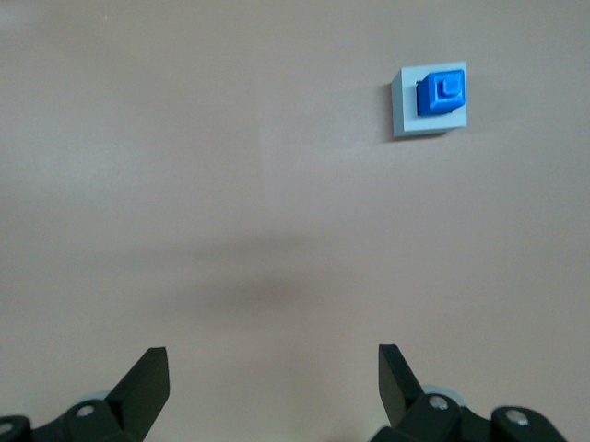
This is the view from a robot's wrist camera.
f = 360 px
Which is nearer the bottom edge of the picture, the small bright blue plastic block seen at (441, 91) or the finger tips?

the finger tips

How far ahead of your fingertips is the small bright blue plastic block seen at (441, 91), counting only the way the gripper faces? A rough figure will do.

344 mm

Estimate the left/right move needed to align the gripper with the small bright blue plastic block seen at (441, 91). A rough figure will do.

right: 198 mm

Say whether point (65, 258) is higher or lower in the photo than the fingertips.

higher

